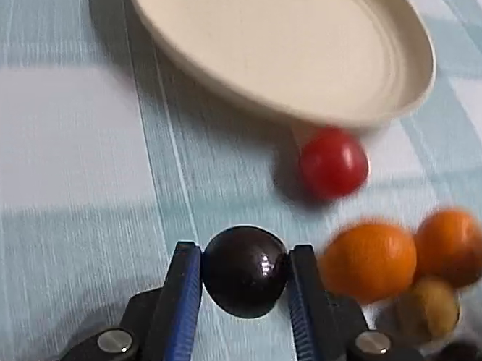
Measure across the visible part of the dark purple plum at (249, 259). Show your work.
Real span ≈ 2.8 cm
Endpoints: (220, 308), (268, 230)
Apparent span = √((268 − 220)² + (308 − 230)²) = 92 px
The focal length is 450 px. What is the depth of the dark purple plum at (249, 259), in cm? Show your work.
Distance from the camera = focal length × real span ÷ apparent span = 450 × 2.8 ÷ 92 = 13.7 cm
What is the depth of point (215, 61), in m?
0.26
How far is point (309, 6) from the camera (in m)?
0.32
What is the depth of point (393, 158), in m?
0.27
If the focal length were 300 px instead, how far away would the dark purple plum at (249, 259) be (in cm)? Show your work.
Distance from the camera = focal length × real span ÷ apparent span = 300 × 2.8 ÷ 92 = 9.1 cm
